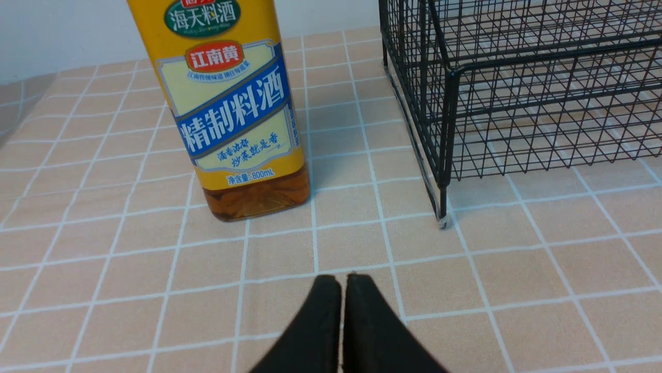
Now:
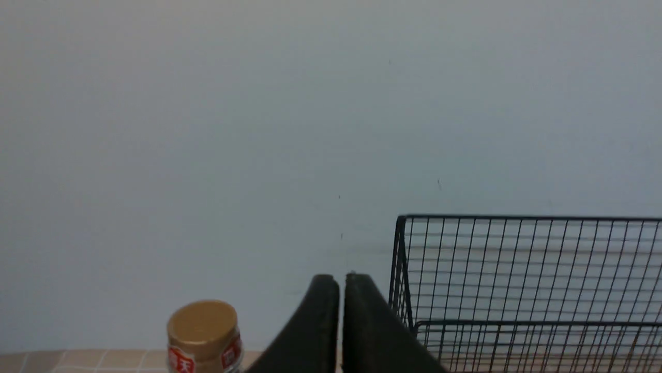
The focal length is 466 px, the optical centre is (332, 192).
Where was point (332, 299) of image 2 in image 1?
on the gripper
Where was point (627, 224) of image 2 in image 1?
out of view
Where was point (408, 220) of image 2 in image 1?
out of view
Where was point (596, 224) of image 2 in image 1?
out of view
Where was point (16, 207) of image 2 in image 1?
out of view
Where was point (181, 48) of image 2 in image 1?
out of view
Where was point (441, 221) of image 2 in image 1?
out of view
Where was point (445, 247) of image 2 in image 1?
out of view
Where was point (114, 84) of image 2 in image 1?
out of view
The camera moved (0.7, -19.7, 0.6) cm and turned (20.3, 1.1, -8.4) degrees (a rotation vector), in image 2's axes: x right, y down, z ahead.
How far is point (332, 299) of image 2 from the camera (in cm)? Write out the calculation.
In image 1: it moves with the camera, so can't triangulate
Depth by eye ≈ 9.9 cm
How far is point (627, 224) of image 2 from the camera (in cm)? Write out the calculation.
In image 1: out of view, so can't triangulate
Depth by eye ≈ 50.4 cm
